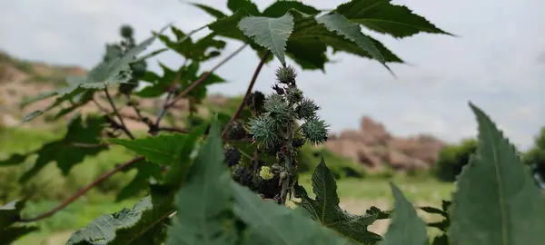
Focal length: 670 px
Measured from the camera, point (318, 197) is 16.9 in away.
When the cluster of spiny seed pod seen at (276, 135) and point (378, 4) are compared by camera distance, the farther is point (378, 4).
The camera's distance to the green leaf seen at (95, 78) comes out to 25.8 in.
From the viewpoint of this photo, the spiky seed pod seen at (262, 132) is 17.4 in away.
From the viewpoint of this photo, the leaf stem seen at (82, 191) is 26.4 in away.
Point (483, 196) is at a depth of 13.3 in.
